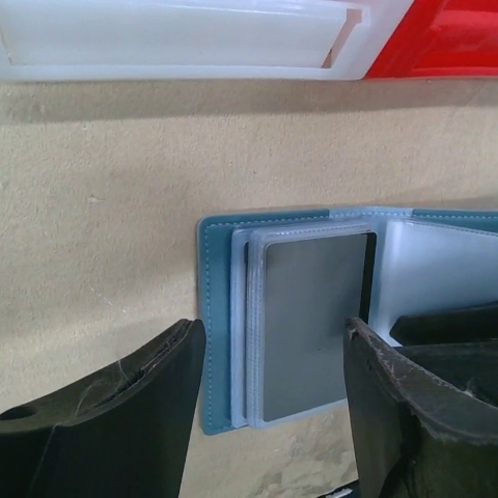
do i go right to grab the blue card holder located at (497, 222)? Yes.
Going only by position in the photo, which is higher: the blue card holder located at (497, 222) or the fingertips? The blue card holder located at (497, 222).
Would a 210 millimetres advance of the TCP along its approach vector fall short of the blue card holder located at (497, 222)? No.
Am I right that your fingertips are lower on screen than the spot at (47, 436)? No.
